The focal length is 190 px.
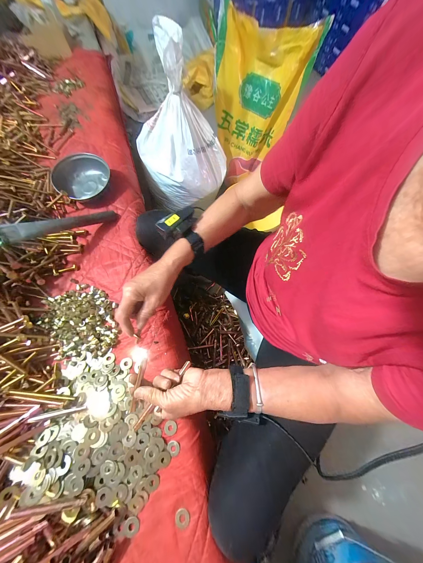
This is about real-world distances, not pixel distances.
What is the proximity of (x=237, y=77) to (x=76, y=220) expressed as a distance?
72.7 cm

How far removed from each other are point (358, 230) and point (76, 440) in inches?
18.44

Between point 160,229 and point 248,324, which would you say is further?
point 248,324

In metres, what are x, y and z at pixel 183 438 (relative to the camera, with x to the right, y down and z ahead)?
(-0.047, 0.269, 0.321)

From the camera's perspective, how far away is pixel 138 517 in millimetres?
282

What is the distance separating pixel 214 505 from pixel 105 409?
8.73 inches

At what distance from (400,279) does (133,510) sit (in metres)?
0.465

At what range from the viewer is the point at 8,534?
9.52 inches

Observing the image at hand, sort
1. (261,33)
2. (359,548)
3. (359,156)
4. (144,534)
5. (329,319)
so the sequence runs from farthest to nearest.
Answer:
1. (261,33)
2. (359,548)
3. (144,534)
4. (329,319)
5. (359,156)

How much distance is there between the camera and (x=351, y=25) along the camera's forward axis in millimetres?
1339

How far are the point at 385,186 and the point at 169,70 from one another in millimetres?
638

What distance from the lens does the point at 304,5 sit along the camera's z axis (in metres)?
1.428

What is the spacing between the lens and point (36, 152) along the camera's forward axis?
1.926 feet

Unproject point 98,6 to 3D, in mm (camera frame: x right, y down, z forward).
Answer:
(-710, -1737, 1186)

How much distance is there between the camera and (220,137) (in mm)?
748

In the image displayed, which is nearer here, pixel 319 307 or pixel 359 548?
pixel 319 307

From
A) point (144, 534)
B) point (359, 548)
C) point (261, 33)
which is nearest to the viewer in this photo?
point (144, 534)

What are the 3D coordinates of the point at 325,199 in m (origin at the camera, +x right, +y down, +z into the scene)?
(0.132, -0.096, 0.219)

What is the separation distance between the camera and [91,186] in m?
0.525

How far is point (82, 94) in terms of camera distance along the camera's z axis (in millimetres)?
696

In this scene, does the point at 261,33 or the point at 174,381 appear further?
the point at 261,33

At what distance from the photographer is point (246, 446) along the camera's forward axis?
329 mm

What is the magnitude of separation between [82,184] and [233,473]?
2.420 ft
